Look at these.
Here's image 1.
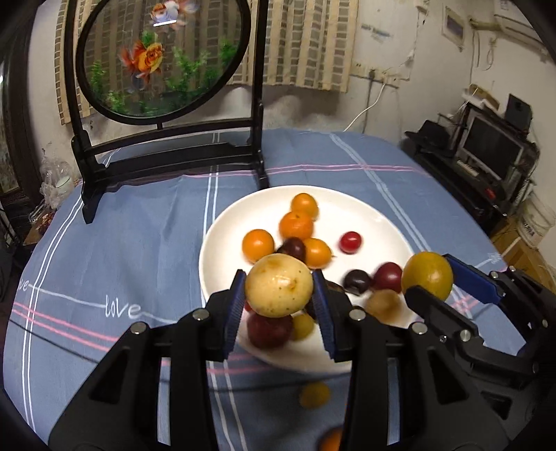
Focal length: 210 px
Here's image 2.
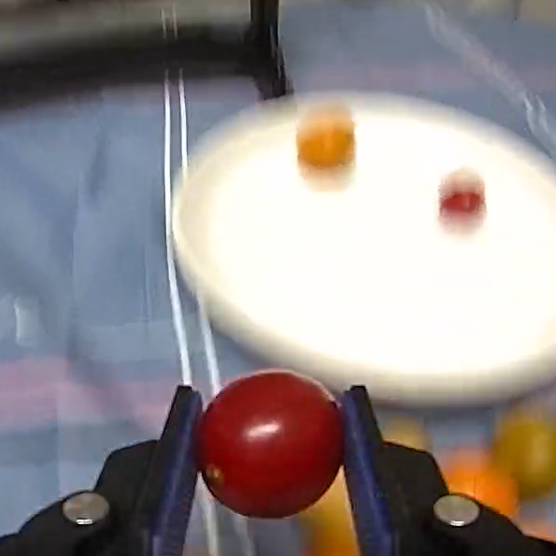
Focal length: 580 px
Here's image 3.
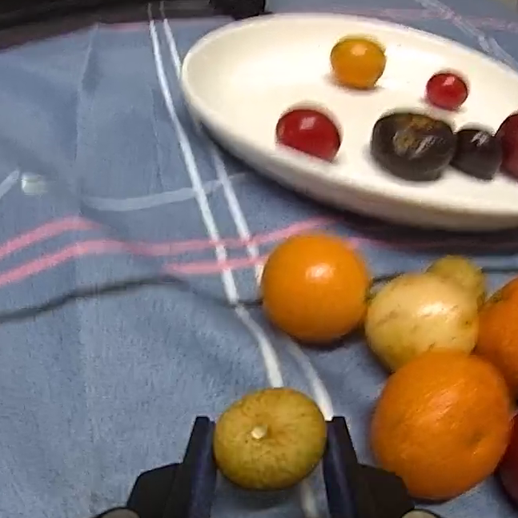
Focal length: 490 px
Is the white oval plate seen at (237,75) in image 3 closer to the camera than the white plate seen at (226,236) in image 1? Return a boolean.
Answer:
False
